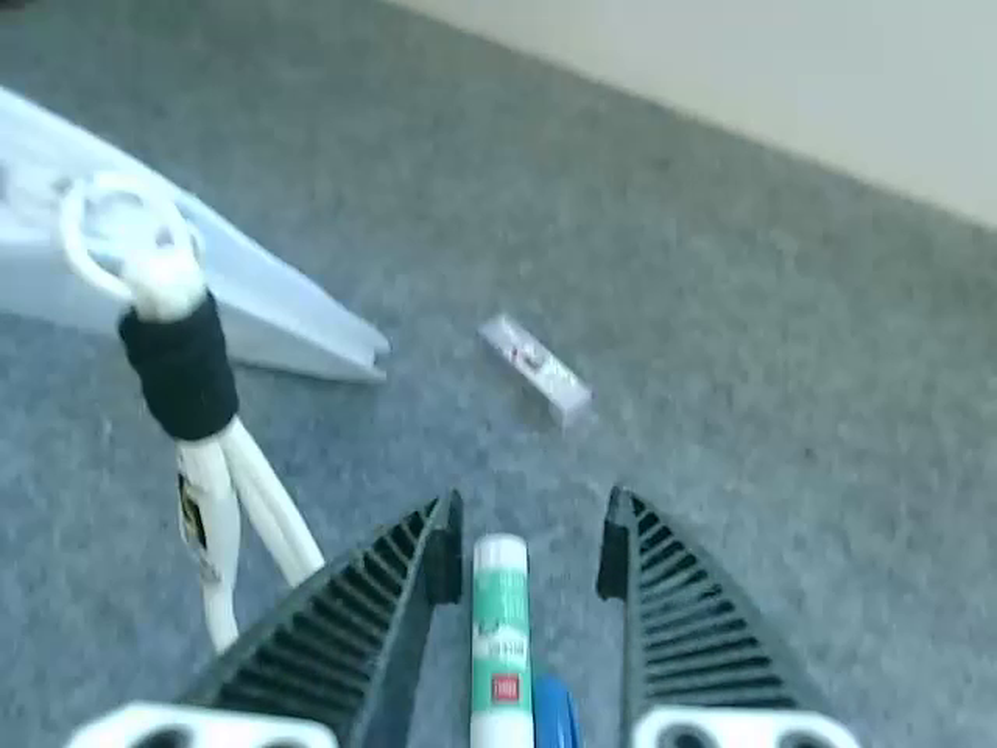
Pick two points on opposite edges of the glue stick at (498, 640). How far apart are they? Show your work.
Actual span: about 1.8 cm
Edges: (472, 640), (528, 640)
Apparent span = 528 - 472 = 56 px
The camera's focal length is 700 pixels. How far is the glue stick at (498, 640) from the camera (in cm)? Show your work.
Distance from the camera = focal length * actual span / apparent span = 700 * 1.8 / 56 = 22.5 cm
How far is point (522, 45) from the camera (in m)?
0.513
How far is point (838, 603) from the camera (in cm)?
25.5
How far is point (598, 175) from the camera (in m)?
0.417
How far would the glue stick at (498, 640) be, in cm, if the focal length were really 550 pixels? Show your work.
Distance from the camera = focal length * actual span / apparent span = 550 * 1.8 / 56 = 17.7 cm
